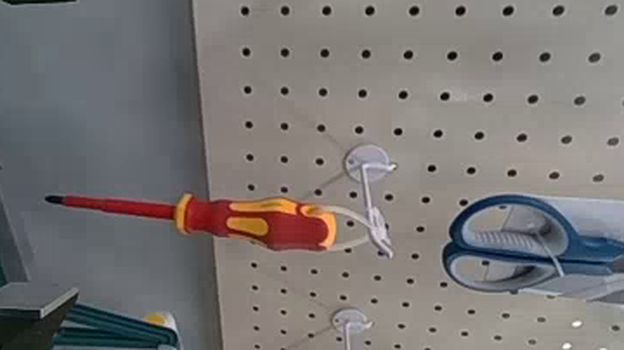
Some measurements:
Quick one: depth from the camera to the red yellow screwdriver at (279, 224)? It's 22.1 centimetres away.
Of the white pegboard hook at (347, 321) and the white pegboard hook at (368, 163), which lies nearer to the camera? It's the white pegboard hook at (368, 163).
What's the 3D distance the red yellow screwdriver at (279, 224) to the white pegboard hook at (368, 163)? 10.9 centimetres or so.
